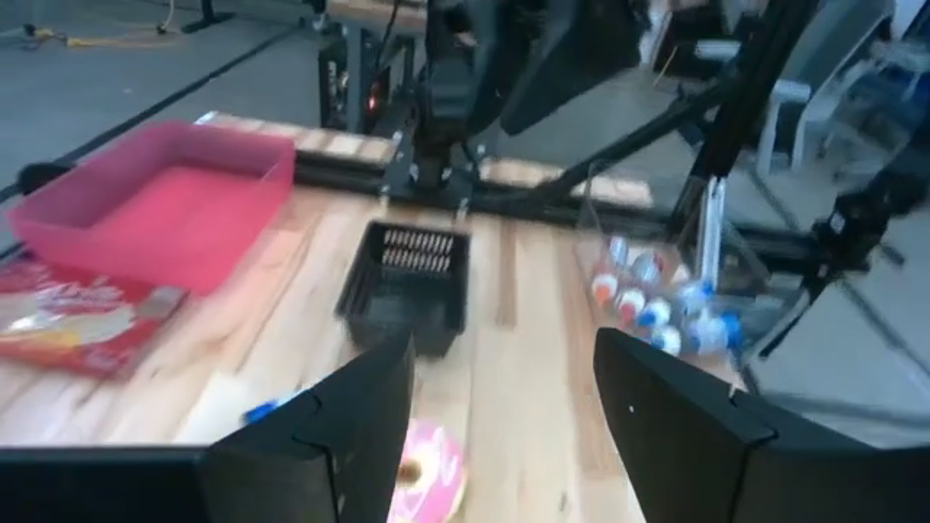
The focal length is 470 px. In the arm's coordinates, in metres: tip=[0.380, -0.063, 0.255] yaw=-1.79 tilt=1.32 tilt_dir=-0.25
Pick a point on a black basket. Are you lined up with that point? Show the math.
Black basket: pixel (404, 289)
Spot straight below the gripper: below the picture
Gap right in the picture ≈ -0.048 m
Gap up in the picture ≈ 0.336 m
Picture right, in the arm's axes = (cos(yaw), sin(yaw)) = (cos(-1.79), sin(-1.79)) = (-0.217, -0.976)
Picture up, in the arm's axes = (-sin(yaw), cos(yaw)) = (0.976, -0.217)
Move = gap right × picture right + gap up × picture up = -0.048 × (-0.217, -0.976) + 0.336 × (0.976, -0.217) = (0.338, -0.026) m
Target = tip + move = (0.380, -0.063) + (0.338, -0.026) = (0.718, -0.089) m
Length of the move = √(0.338² + (-0.026)²) = 0.339 m
Lined up (within 0.02 m)? 0.339 ≥ 0.02, so no
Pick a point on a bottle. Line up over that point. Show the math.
Bottle: pixel (654, 318)
Spot straight below the gripper: below the picture
Gap right in the picture ≈ 0.211 m
Gap up in the picture ≈ 0.290 m
Picture right, in the arm's axes = (cos(yaw), sin(yaw)) = (cos(-1.79), sin(-1.79)) = (-0.217, -0.976)
Picture up, in the arm's axes = (-sin(yaw), cos(yaw)) = (0.976, -0.217)
Move = gap right × picture right + gap up × picture up = 0.211 × (-0.217, -0.976) + 0.290 × (0.976, -0.217) = (0.237, -0.269) m
Target = tip + move = (0.380, -0.063) + (0.237, -0.269) = (0.617, -0.332) m
Length of the move = √(0.237² + (-0.269)²) = 0.359 m
Lined up before the move (within 0.02 m)? 0.359 ≥ 0.02, so no
